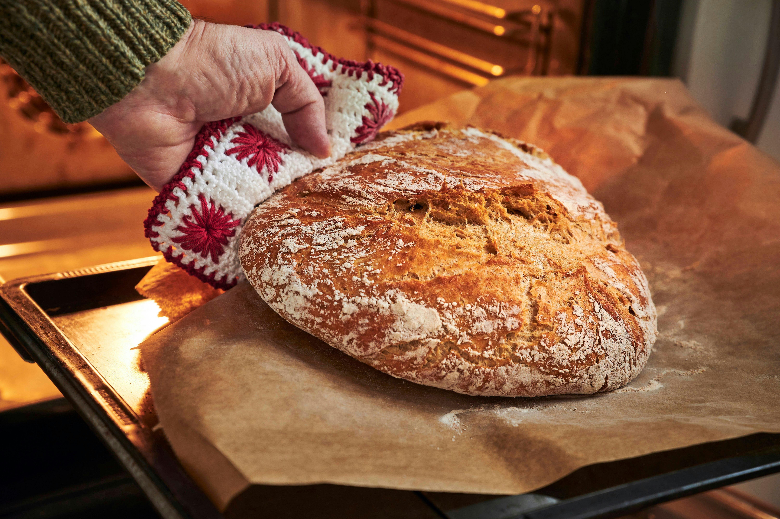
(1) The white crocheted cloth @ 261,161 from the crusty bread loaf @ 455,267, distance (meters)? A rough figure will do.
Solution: 0.15 m.
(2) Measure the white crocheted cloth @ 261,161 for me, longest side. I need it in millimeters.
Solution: 184 mm.
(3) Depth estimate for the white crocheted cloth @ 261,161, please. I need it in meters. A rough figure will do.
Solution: 0.51 m.
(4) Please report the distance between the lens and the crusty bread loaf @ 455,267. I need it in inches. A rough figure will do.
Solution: 18 in.
